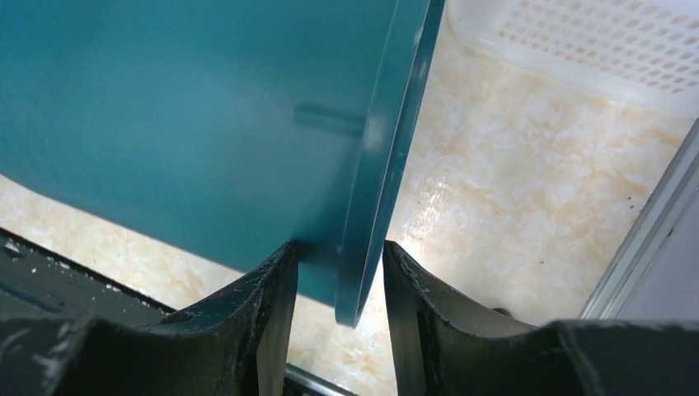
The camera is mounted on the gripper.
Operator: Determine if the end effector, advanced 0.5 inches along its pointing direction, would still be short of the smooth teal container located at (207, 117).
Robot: yes
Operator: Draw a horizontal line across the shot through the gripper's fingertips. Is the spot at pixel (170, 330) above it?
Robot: no
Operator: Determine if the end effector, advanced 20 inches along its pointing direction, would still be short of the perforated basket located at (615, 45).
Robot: no
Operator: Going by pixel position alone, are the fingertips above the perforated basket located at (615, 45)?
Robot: no
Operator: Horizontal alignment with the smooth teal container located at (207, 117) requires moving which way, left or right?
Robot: left
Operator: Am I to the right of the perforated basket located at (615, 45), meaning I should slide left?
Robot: no
